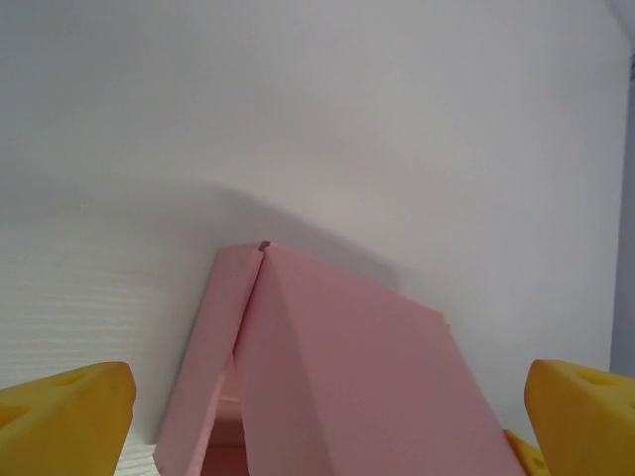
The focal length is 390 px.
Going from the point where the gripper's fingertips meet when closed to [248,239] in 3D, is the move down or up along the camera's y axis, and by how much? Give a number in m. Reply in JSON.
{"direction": "up", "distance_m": 0.034}

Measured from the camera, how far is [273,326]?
0.486ft

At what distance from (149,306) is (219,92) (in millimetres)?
111

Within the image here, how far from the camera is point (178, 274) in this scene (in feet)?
0.61

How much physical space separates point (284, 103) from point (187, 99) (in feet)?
0.19

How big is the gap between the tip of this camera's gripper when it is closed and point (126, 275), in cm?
11.7

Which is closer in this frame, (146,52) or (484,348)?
(146,52)

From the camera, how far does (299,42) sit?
0.23 m

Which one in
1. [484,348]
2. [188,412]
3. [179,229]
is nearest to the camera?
[188,412]

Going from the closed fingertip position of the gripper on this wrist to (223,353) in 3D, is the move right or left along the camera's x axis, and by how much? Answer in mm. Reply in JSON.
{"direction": "left", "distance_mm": 39}

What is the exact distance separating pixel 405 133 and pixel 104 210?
0.21 m

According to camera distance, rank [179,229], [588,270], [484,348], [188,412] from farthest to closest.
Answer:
[588,270] → [484,348] → [179,229] → [188,412]

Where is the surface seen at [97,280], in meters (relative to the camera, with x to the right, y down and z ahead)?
(-0.092, 0.018, 0.164)

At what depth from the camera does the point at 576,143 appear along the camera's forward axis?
0.50 metres

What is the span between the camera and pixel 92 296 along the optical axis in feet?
0.54

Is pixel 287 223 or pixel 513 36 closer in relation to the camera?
pixel 287 223

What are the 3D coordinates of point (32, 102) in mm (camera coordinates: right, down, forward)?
(-109, -52, 149)

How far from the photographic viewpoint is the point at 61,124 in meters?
0.15

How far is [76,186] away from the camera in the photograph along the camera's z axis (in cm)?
15.9

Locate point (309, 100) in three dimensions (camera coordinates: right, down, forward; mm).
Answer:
(-3, -82, 232)

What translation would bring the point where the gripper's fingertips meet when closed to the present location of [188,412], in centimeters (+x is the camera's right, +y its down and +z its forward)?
(-5.6, 4.0, 7.2)

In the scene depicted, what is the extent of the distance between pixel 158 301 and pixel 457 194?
25.7cm

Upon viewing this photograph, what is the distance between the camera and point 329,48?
241 mm

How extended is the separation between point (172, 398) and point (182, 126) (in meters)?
0.13

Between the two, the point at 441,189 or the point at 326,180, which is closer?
the point at 326,180

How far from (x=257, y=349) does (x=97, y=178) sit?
0.10 m

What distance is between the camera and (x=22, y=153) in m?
0.15
